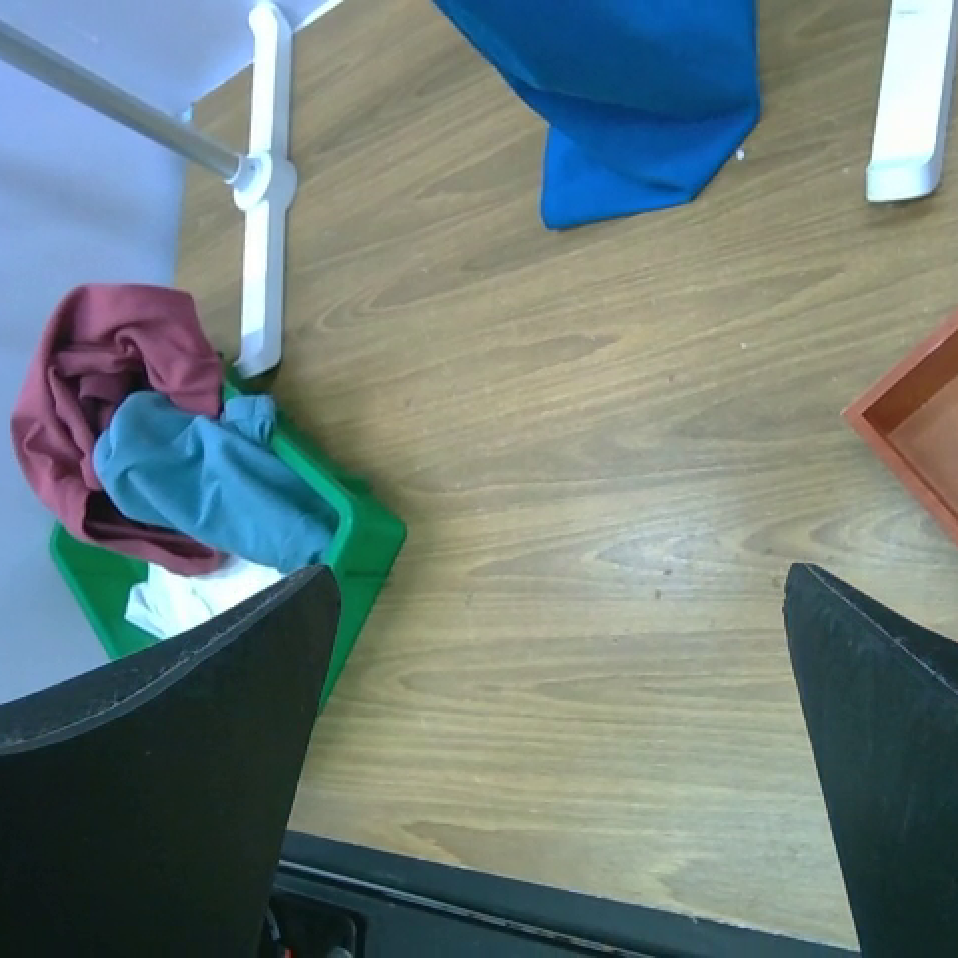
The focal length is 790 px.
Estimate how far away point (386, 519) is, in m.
0.53
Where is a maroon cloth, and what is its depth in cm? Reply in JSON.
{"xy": [116, 340], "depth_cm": 57.0}
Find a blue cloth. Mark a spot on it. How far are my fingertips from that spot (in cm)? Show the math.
Where the fingertips would meet: pixel (558, 587), depth ≈ 14.9 cm
Blue cloth: pixel (200, 478), depth ≈ 54.5 cm
Forward = object depth − fingertip depth = 54.5 − 14.9 = 39.6 cm
Right of the fingertips ≈ -26.7 cm
Down from the fingertips ≈ -2.3 cm
Distance = √(forward² + right² + down²) = √(39.6² + (-26.7)² + (-2.3)²) = 47.8 cm
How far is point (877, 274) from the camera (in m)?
0.39
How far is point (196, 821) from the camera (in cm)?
9.7
